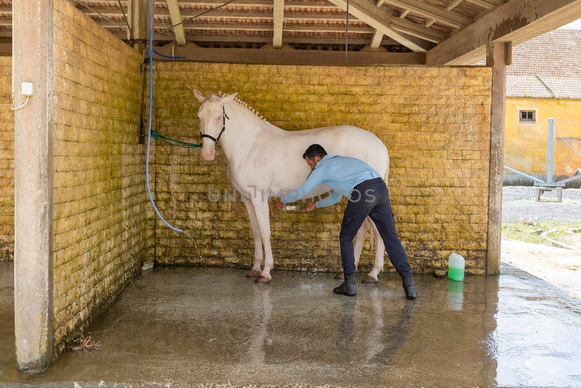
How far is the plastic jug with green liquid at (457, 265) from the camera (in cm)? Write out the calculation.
Endpoints: (456, 253), (456, 281)
True span ≈ 31.6 cm
Apparent span = 281 - 253 = 28 px
Focal length ≈ 510 px
Depth = focal length * true span / apparent span = 510 * 31.6 / 28 = 575.6 cm
